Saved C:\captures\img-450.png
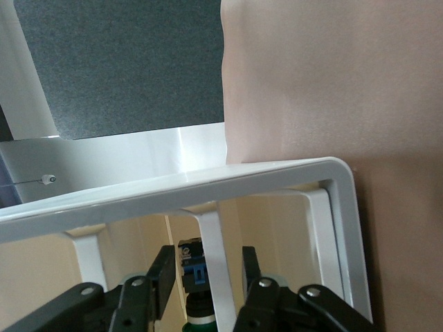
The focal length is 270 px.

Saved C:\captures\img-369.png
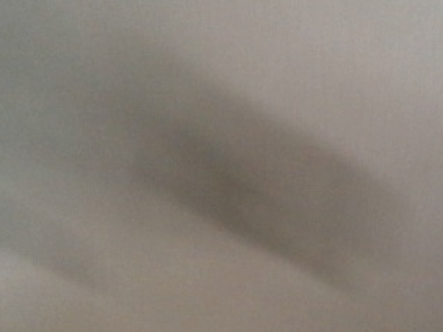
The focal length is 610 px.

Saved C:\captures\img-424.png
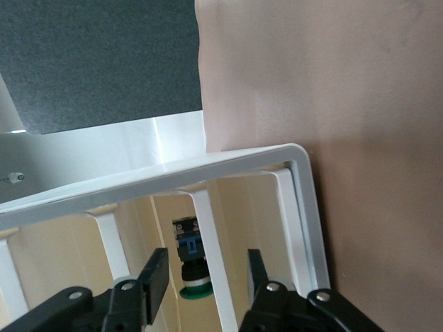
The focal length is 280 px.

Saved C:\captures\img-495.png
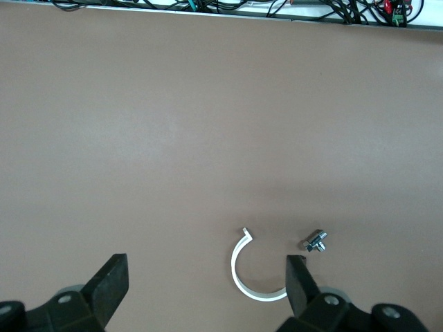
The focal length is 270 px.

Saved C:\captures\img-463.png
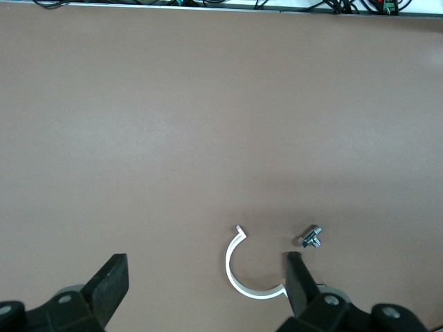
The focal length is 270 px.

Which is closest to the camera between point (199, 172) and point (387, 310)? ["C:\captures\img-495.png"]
point (387, 310)
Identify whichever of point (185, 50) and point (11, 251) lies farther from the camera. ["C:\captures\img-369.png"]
point (11, 251)
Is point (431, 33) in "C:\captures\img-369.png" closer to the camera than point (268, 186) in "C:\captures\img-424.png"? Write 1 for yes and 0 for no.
1
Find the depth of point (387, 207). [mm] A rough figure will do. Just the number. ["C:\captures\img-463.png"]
626
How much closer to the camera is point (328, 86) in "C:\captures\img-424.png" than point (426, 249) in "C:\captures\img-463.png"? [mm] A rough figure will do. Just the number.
451
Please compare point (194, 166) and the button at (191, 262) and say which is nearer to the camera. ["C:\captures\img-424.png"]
point (194, 166)
